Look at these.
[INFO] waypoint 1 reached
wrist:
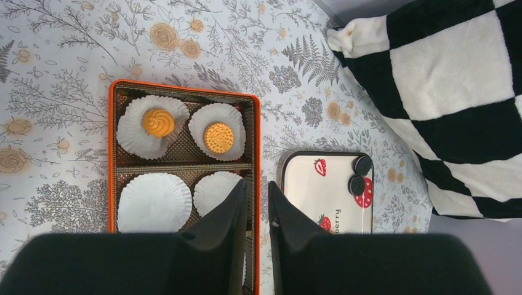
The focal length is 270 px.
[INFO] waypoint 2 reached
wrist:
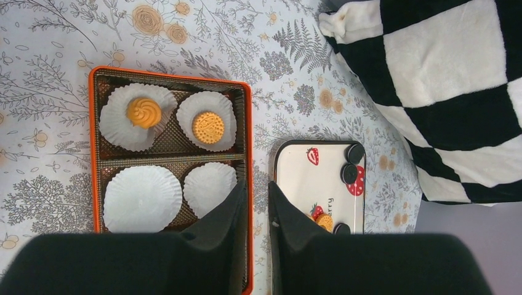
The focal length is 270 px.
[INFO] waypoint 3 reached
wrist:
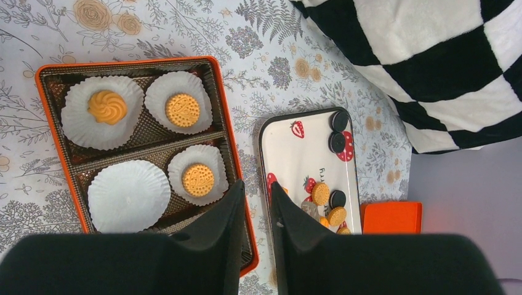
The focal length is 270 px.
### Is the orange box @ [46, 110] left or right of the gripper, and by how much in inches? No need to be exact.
left: 8 in

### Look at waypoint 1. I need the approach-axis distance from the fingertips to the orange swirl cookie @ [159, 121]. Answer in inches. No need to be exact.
7 in

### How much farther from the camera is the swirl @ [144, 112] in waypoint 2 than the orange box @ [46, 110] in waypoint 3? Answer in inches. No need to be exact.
3 in

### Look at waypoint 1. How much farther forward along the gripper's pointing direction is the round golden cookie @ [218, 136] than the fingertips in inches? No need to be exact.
8 in

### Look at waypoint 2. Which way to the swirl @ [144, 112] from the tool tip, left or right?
left

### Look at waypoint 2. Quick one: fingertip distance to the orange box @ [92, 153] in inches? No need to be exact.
9 in

